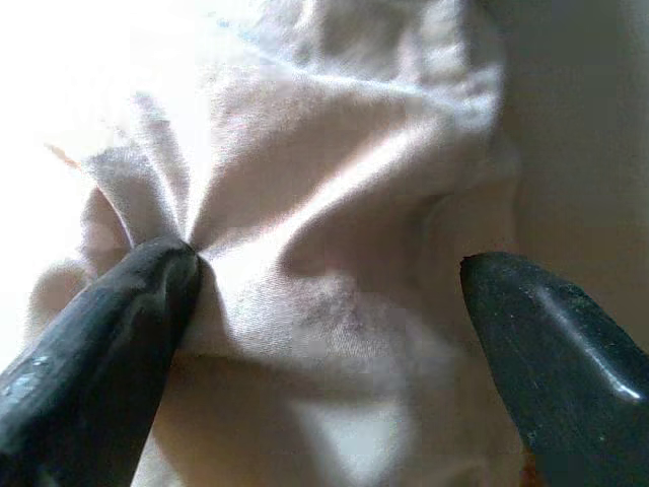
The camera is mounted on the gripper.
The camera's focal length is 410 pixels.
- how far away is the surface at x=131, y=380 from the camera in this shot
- roughly 2.7 inches
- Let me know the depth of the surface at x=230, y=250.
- roughly 3.7 inches
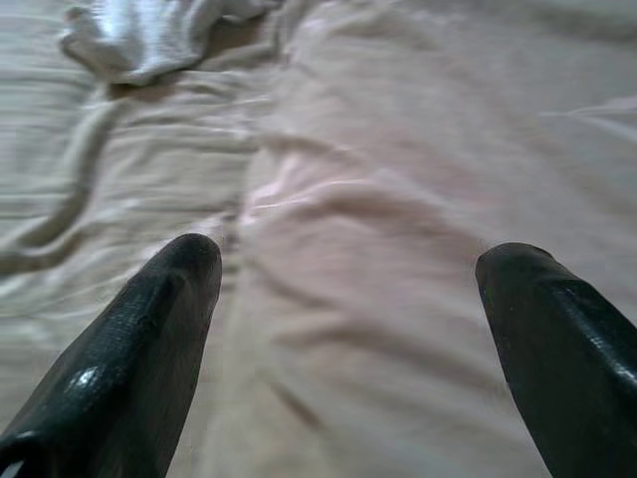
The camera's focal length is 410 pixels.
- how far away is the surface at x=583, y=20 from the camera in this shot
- roughly 12.1 inches
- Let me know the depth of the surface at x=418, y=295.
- roughly 7.0 inches
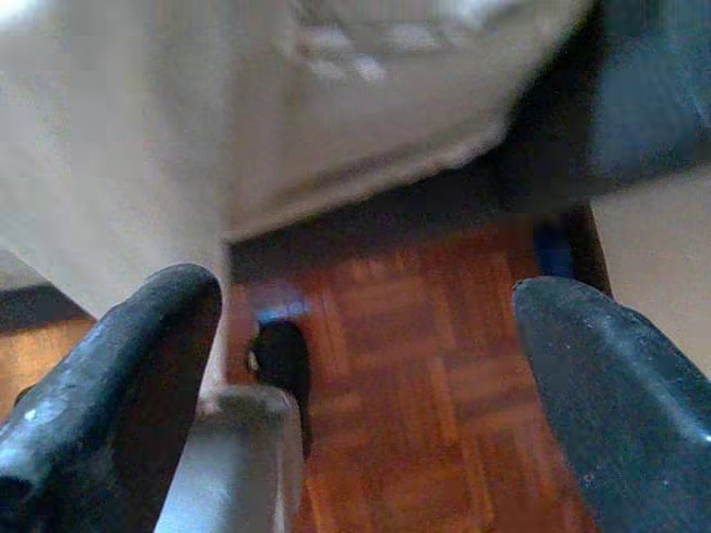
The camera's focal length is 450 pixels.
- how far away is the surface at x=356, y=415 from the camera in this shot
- roughly 27.8 inches
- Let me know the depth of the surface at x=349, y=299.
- roughly 28.1 inches
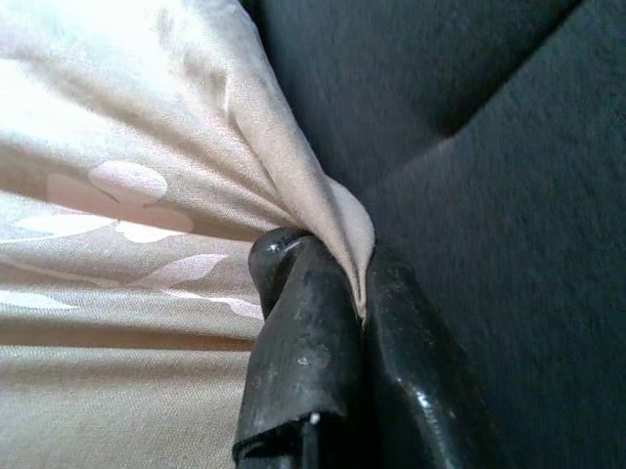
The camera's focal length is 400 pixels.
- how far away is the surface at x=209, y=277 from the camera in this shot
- roughly 4.3 inches
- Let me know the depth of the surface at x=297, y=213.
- roughly 3.6 inches
